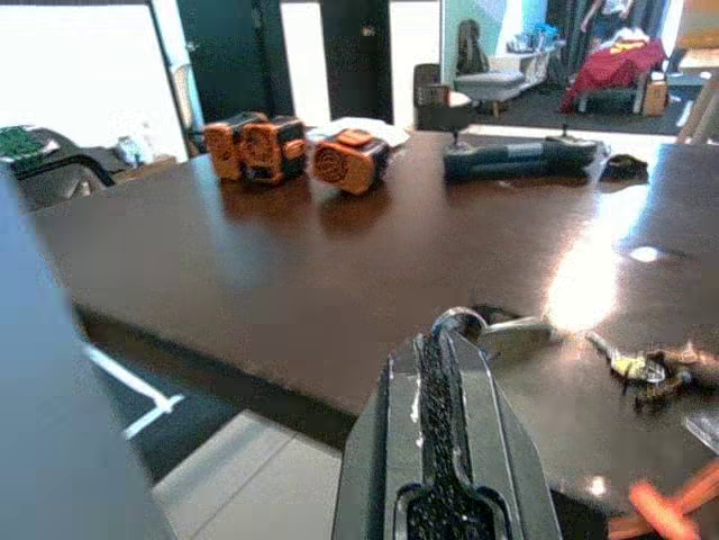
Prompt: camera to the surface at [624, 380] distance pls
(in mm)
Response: 270 mm

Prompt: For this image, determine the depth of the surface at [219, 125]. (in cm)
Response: 70.8 cm

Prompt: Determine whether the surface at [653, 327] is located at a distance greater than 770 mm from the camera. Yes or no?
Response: No

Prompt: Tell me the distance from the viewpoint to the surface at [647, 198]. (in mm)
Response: 534 mm

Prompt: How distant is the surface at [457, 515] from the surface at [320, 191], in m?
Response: 0.614 m

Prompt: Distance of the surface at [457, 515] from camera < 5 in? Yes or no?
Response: Yes

